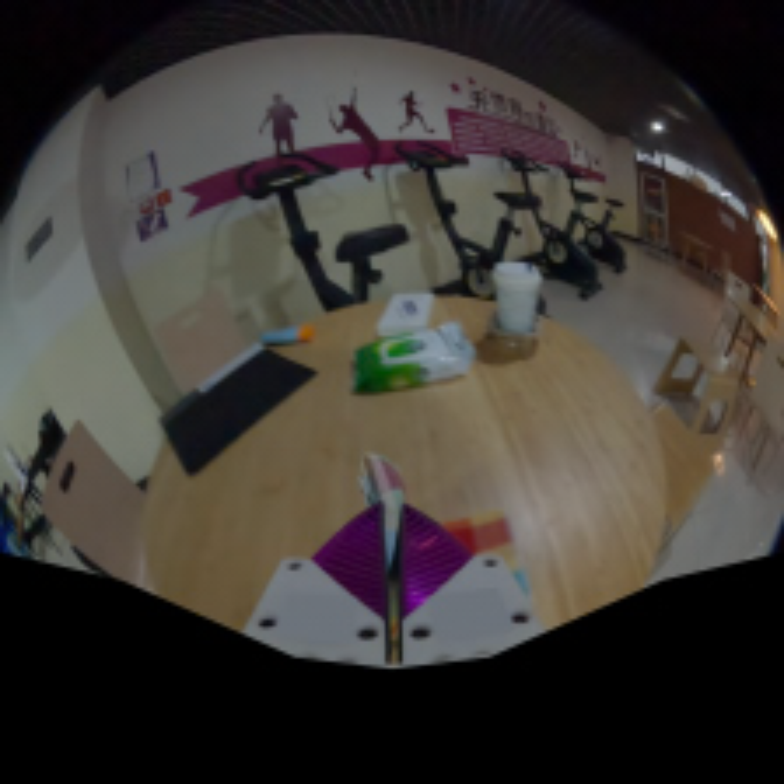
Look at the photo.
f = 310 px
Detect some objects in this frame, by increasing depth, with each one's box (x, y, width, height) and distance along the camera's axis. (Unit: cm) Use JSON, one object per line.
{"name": "white cup", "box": [494, 262, 48, 74], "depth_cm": 48.2}
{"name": "black folder", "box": [161, 350, 154, 126], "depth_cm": 53.7}
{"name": "orange and blue marker", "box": [259, 326, 56, 20], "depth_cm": 72.3}
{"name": "black exercise bike", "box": [238, 154, 172, 158], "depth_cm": 117.5}
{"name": "wooden chair", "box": [158, 287, 90, 105], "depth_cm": 120.2}
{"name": "black exercise bike", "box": [396, 140, 143, 158], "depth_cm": 192.4}
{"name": "black exercise bike", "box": [500, 150, 102, 151], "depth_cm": 263.7}
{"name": "black exercise bike", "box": [560, 164, 66, 109], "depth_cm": 313.8}

